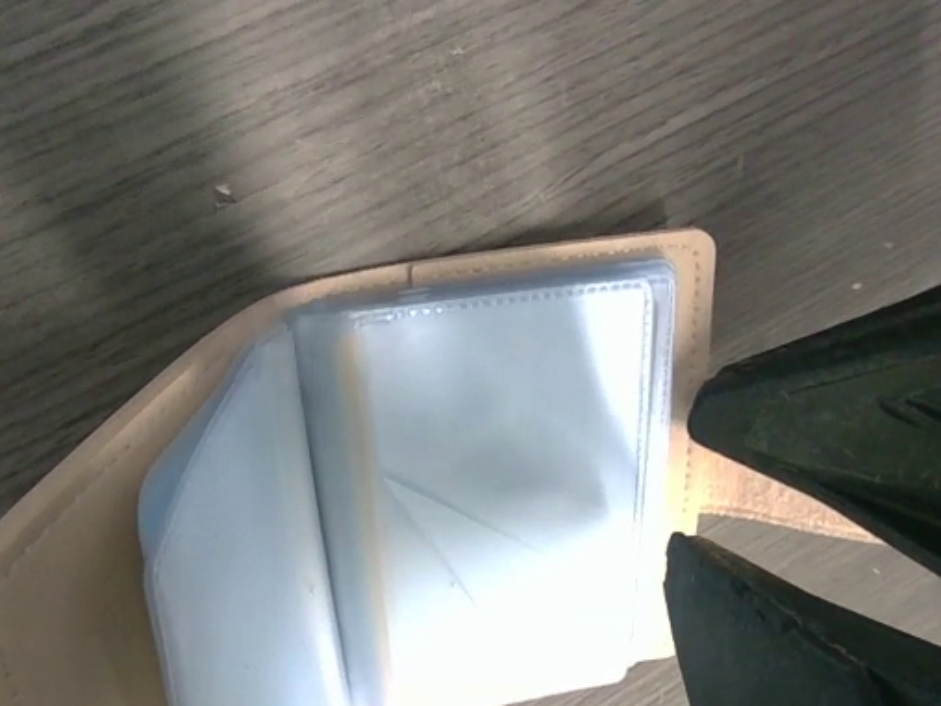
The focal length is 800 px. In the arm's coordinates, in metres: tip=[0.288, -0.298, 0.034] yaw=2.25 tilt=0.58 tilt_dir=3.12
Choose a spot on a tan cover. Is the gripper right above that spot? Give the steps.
Tan cover: at (47, 638)
Going straight down, the gripper lands at: (418, 535)
Error right in the image ≈ -0.060 m
Error up in the image ≈ 0.021 m (measured parallel to the ground, though from here the point appears below the landing spot)
Image right, in the arm's axes = (cos(yaw), sin(yaw)) = (cos(2.25), sin(2.25)) = (-0.628, 0.778)
Image up, in the arm's axes = (-sin(yaw), cos(yaw)) = (-0.778, -0.628)
Move = error right × image right + error up × image up = -0.060 × (-0.628, 0.778) + 0.021 × (-0.778, -0.628) = (0.021, -0.060) m
Goal = tip + move = (0.288, -0.298) + (0.021, -0.060) = (0.309, -0.358) m
Distance to move = √(0.021² + (-0.060)²) = 0.064 m
Lined up (within 0.02 m)? 0.064 ≥ 0.02, so no
